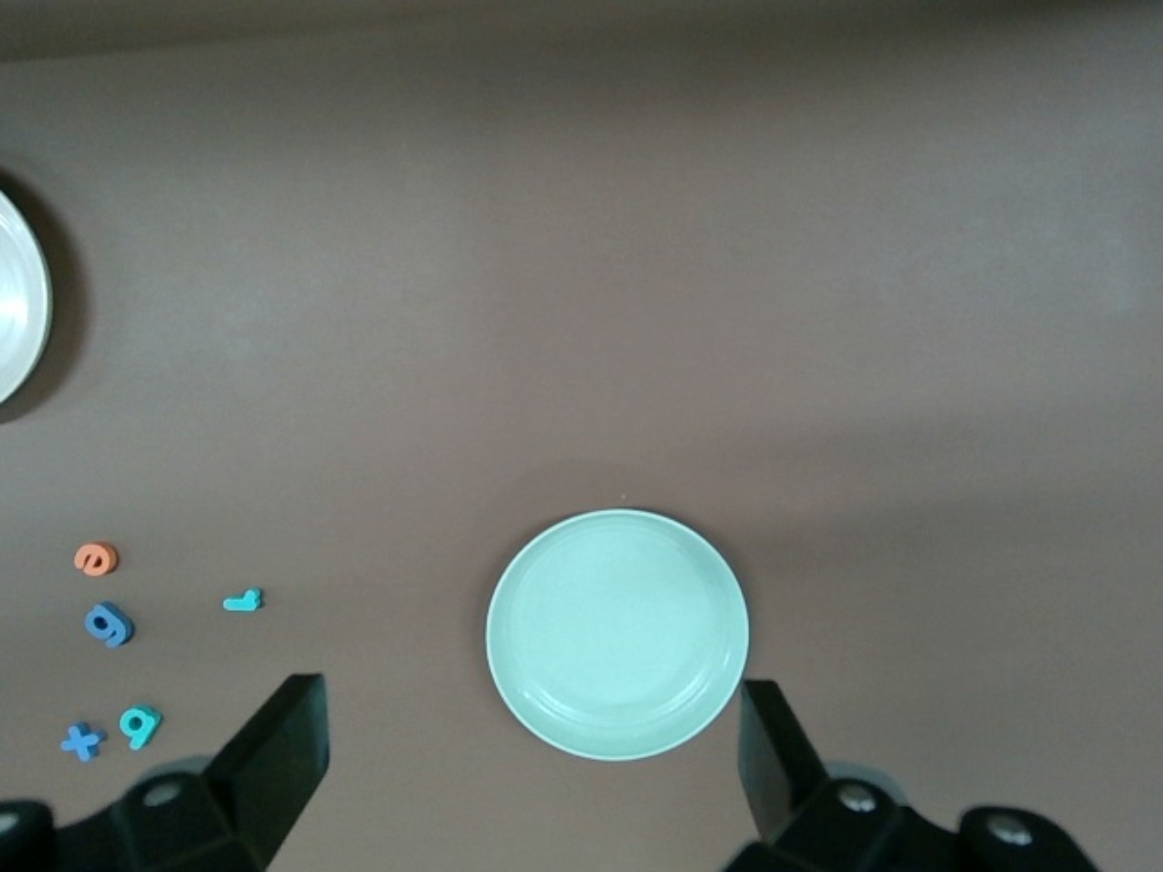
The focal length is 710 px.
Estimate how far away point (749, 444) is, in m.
0.535
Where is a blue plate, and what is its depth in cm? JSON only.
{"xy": [615, 634], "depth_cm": 54.9}
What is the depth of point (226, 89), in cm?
49.5
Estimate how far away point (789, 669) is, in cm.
55.9
